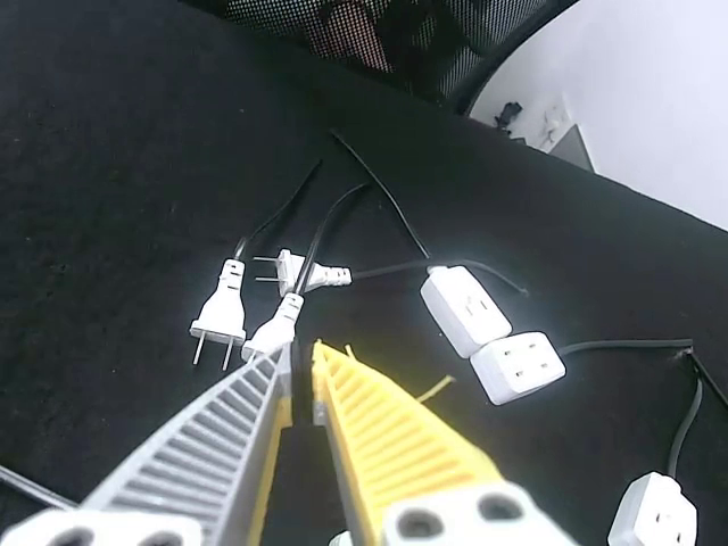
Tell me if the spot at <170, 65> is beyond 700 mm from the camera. nope
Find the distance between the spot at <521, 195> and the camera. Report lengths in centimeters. About 40.4 cm from the camera.
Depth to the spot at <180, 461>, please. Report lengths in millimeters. The camera is 90 mm from the spot at <180, 461>.
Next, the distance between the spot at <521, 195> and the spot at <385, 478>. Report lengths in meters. Around 0.351 m, point to point.
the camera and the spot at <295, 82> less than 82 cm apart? yep
